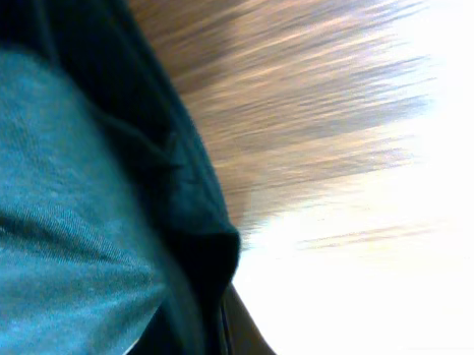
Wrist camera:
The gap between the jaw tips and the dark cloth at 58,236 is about 0.046 m.
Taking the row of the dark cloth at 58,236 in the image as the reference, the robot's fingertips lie below it.
